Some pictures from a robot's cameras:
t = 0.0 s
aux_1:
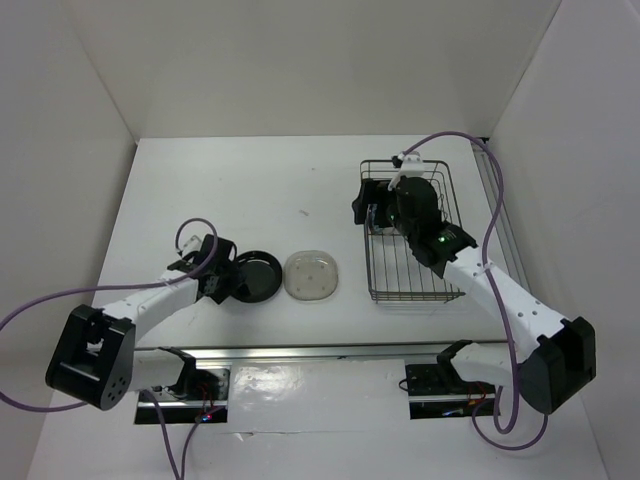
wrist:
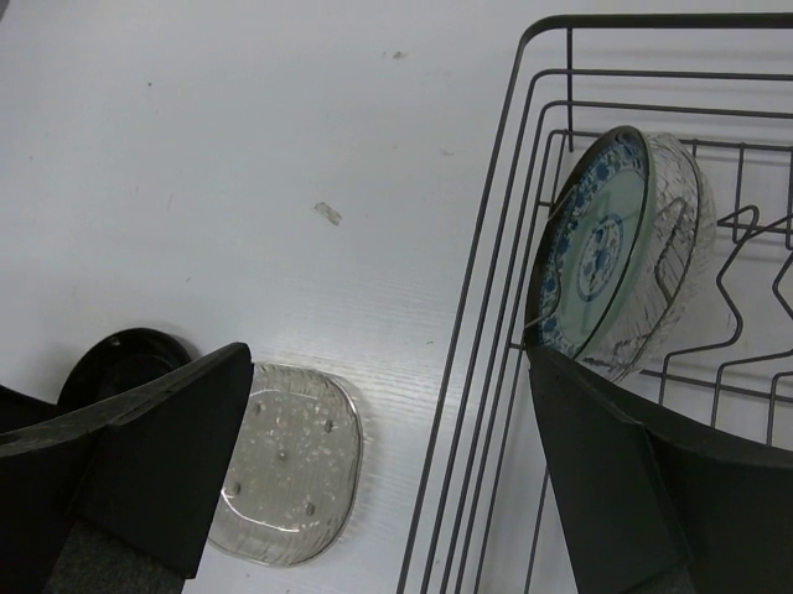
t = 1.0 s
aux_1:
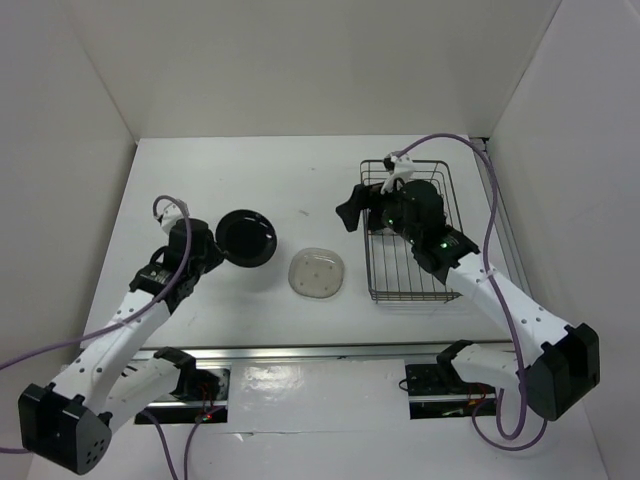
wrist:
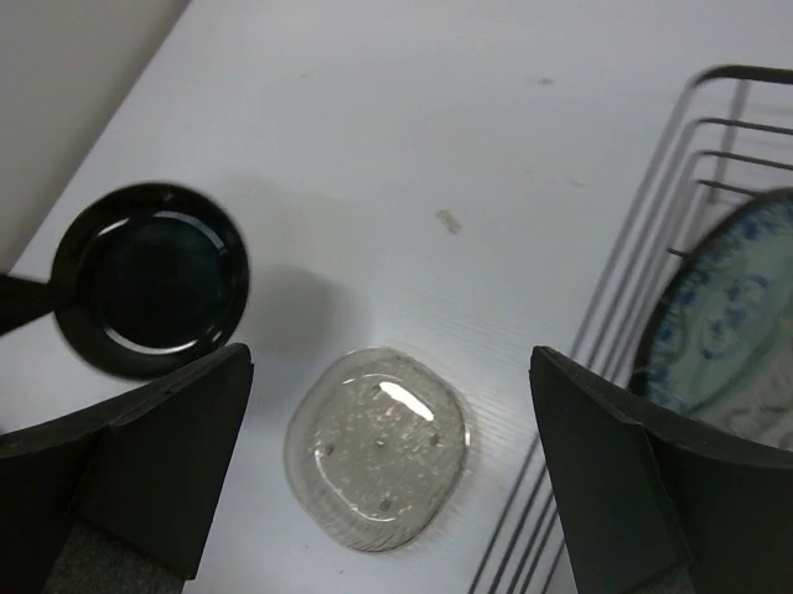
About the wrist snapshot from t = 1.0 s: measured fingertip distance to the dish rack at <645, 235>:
30.7 centimetres
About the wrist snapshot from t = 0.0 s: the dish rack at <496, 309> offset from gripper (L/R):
right 7.2 centimetres
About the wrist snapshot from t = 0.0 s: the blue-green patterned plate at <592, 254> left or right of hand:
right
